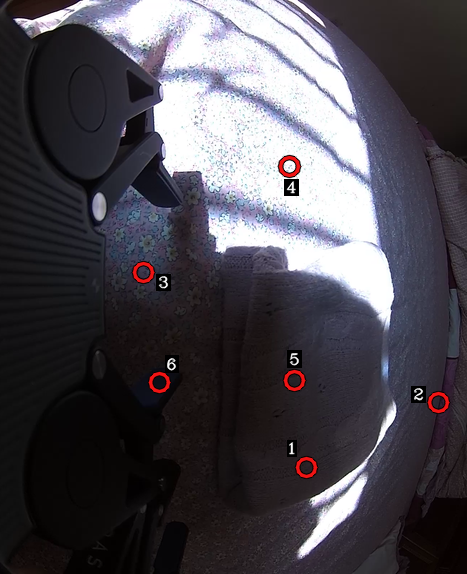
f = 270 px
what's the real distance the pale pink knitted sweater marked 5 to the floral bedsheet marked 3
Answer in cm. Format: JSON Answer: {"value_cm": 11.4}
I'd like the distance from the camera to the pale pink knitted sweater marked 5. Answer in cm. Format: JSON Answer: {"value_cm": 15.7}
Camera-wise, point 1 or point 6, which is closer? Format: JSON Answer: {"value": "point 6"}
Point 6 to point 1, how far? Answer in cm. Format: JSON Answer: {"value_cm": 12.6}
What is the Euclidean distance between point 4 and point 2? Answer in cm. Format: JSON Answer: {"value_cm": 106.8}
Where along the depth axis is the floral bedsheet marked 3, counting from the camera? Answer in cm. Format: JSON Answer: {"value_cm": 15.6}
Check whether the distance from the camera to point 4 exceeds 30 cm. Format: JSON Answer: {"value": false}
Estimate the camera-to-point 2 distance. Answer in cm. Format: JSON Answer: {"value_cm": 77.4}
